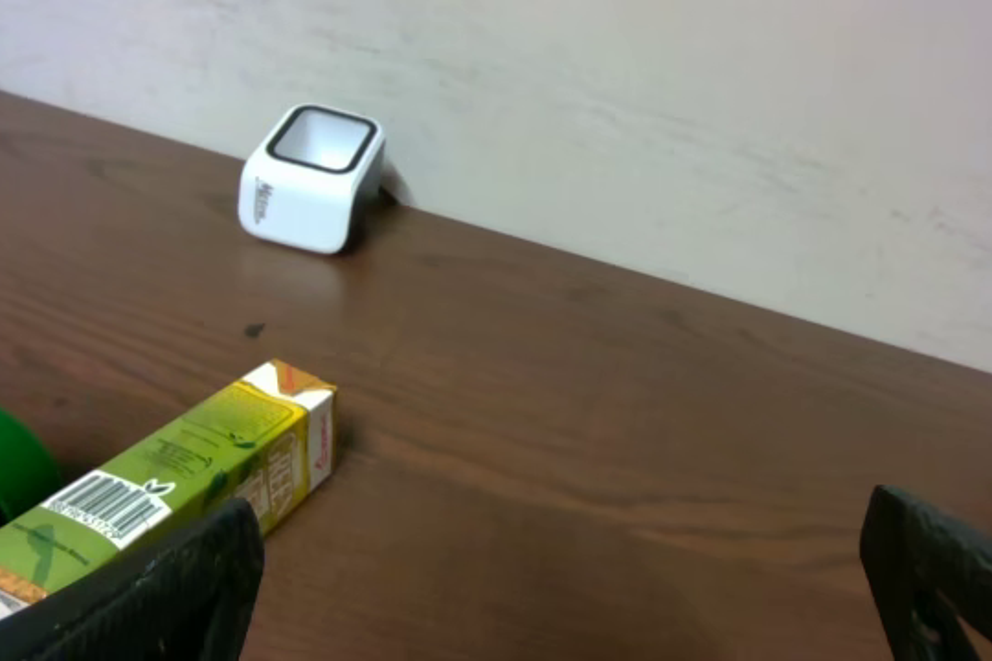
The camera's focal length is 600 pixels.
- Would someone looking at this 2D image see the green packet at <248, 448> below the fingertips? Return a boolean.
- False
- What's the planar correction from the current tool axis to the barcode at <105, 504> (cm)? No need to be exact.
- Left by 15 centimeters and down by 6 centimeters
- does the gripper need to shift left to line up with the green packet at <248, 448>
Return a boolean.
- True
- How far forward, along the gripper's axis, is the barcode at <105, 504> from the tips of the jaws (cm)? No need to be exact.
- Around 8 centimeters
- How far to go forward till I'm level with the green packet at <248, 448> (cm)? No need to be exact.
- Around 12 centimeters
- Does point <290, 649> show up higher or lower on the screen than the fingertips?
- Lower
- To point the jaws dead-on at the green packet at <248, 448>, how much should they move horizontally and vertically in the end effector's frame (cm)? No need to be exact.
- Left by 12 centimeters and down by 7 centimeters
